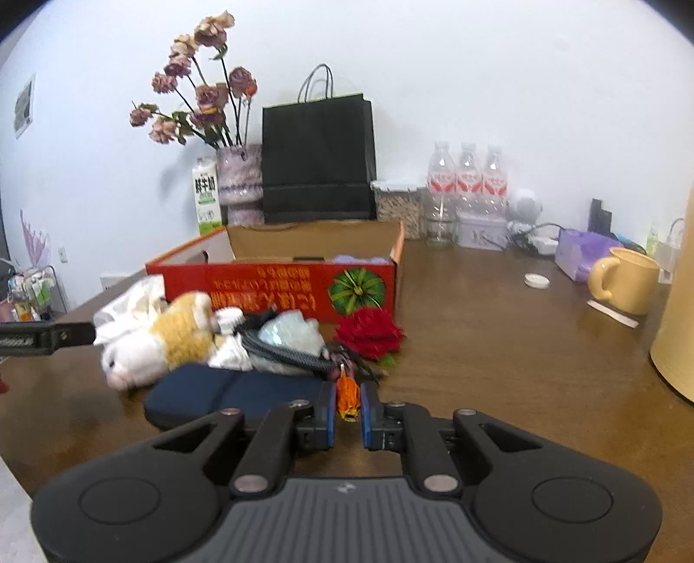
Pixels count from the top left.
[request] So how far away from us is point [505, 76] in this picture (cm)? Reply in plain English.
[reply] From where the picture was taken, point [505, 76] is about 54.3 cm away.
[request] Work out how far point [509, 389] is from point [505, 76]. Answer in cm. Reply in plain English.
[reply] distance from point [509, 389] to point [505, 76] is roughly 73.4 cm
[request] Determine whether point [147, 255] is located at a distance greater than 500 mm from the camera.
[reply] Yes
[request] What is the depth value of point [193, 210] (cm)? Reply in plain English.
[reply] Seen from the camera, point [193, 210] lies at a depth of 91.1 cm.
